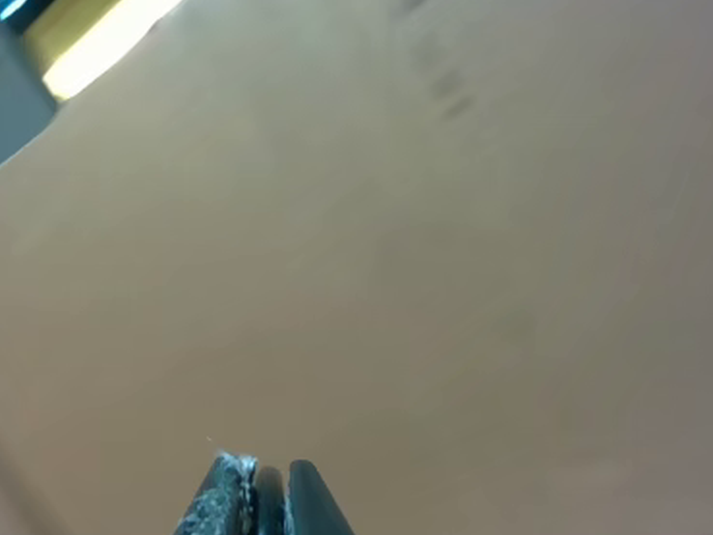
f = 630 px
is the spot at (28, 485) behind the spot at (482, 182) depth-wise
(1) Yes
(2) No
1

How much distance separates the camera from the spot at (569, 4)?
(1) 537 mm
(2) 256 mm
1

What is the distance between the camera and the spot at (327, 28)?
(1) 590 mm
(2) 327 mm
(3) 100 mm
(4) 181 mm
1

Depth of the spot at (561, 107) from the viewer?
(1) 1144 mm
(2) 805 mm
(3) 567 mm
3

Give the depth of the spot at (211, 43) relative to the camera.
(1) 200 mm
(2) 1099 mm
(3) 623 mm
(4) 353 mm
3

